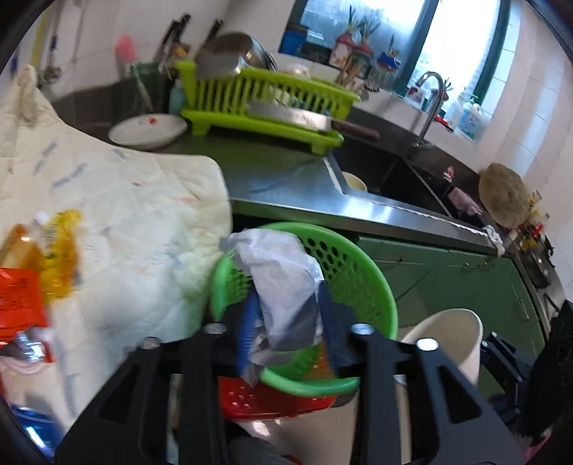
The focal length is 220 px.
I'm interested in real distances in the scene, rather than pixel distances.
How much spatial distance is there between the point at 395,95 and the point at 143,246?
939 millimetres

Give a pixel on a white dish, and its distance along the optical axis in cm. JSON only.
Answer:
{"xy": [147, 130], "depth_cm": 40.6}

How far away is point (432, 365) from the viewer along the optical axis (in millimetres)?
53

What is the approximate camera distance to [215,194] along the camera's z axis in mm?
310

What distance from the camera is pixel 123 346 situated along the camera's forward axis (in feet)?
0.455

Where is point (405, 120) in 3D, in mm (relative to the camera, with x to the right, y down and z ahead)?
(492, -462, 746)

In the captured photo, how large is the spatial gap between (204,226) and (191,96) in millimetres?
312

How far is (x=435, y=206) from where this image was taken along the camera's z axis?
60.6 centimetres

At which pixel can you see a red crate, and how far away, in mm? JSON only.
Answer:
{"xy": [272, 400], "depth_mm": 362}

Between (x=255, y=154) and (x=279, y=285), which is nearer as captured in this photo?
(x=279, y=285)

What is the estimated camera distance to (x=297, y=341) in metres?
0.108

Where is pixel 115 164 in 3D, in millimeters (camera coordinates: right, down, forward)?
(-301, -117, 286)

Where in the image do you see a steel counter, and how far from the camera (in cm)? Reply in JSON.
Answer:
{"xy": [304, 186], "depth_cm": 41.3}

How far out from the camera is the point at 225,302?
0.247 meters

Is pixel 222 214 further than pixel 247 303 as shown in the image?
Yes

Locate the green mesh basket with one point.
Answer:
(361, 272)

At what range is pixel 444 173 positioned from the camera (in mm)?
862

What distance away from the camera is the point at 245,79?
372 millimetres

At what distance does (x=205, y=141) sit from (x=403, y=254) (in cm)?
53.5

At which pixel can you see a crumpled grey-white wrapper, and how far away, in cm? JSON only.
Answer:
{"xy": [283, 282], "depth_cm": 10.7}

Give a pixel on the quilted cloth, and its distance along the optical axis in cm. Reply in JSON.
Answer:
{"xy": [143, 214], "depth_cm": 24.4}

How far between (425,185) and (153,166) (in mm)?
791

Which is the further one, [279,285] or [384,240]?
[384,240]
